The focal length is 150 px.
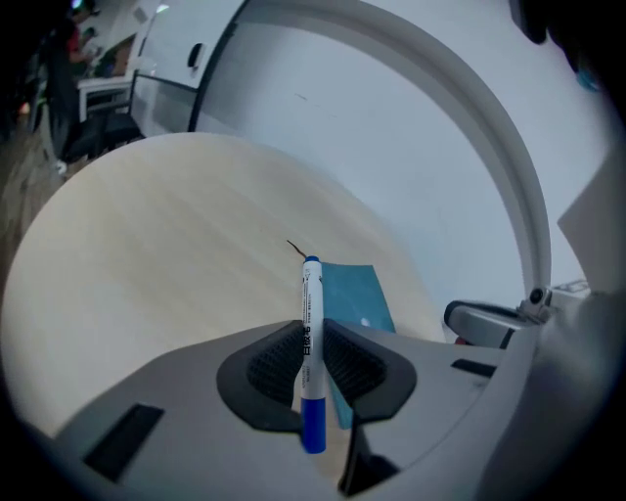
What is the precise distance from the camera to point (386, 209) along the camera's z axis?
72.6cm

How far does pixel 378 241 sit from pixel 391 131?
537mm

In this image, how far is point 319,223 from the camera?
32.6 centimetres

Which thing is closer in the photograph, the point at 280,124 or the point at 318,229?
the point at 318,229

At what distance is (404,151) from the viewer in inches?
21.81

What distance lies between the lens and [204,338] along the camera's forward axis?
9.9 centimetres

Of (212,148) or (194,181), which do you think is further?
(212,148)

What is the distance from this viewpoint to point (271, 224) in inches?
9.35

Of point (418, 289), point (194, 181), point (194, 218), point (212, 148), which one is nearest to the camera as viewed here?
point (194, 218)

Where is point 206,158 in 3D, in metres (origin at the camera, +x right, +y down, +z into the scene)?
(-0.235, -0.201, 0.256)

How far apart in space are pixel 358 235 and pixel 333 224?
3.76 inches

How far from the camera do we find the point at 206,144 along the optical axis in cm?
29.2

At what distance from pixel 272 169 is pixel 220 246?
1.019ft

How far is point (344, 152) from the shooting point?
64.8 cm

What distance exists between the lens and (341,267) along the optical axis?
0.833ft

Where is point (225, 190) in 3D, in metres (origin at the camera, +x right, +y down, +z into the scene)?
(-0.153, -0.102, 0.227)

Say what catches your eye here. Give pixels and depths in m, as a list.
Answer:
- marker [311, 342]: 0.110 m

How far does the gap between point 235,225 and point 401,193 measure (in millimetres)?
767
